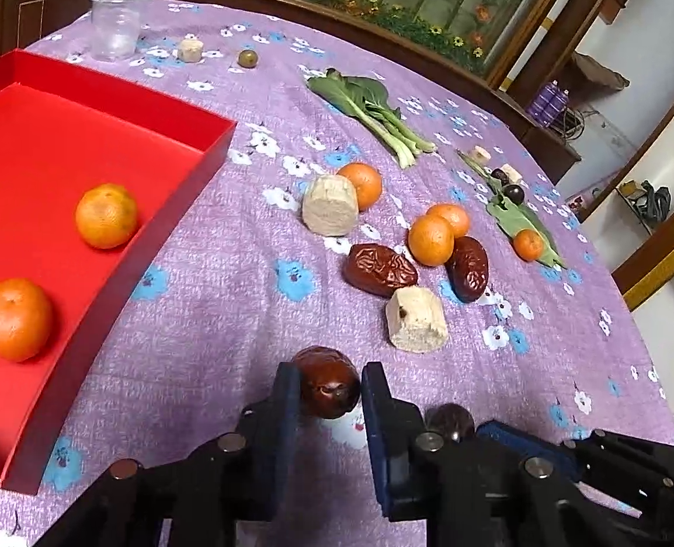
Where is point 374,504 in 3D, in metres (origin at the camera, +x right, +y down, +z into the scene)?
(0.017, 0.101, 0.134)

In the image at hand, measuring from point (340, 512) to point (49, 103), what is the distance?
0.335 metres

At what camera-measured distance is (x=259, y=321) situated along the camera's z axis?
0.171m

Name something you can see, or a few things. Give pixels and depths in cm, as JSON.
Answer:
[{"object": "cloth", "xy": [227, 305], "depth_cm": 16.9}, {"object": "red cardboard tray", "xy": [169, 229], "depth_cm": 17.7}]

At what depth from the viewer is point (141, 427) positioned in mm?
118

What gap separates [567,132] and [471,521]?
1.952 m

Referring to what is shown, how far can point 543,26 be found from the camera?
1.170 meters

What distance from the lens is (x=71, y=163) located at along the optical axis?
0.174m

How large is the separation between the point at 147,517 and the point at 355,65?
0.634 m

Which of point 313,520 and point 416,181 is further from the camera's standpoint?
point 416,181

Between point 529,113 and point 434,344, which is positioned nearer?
point 434,344

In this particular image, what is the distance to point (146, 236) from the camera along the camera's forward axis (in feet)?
0.474

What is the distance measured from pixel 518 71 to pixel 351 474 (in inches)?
73.31

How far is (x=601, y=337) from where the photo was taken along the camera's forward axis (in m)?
0.325

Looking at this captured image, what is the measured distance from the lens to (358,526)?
0.125m

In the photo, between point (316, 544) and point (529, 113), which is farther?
point (529, 113)

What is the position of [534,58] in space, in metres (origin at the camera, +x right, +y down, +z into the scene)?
(0.949, -1.030, 1.300)

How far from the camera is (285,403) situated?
9.8cm
